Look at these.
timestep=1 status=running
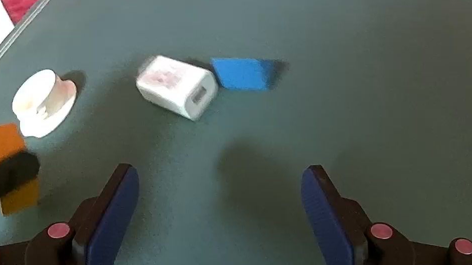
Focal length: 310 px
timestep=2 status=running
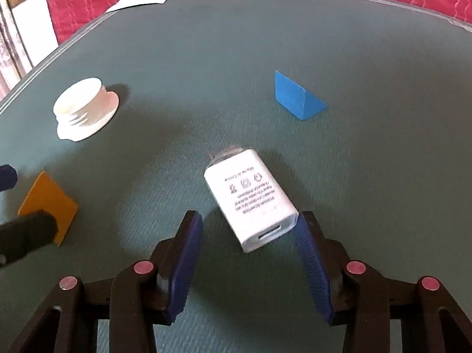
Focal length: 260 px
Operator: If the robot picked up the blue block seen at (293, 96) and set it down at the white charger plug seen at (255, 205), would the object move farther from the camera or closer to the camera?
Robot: closer
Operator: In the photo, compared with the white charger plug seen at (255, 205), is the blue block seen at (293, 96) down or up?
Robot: up
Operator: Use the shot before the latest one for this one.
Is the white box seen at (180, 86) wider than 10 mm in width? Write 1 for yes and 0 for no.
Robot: 1
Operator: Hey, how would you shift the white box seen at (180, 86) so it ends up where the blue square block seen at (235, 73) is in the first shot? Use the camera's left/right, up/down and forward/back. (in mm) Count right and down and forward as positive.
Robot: [33, -8, 3]
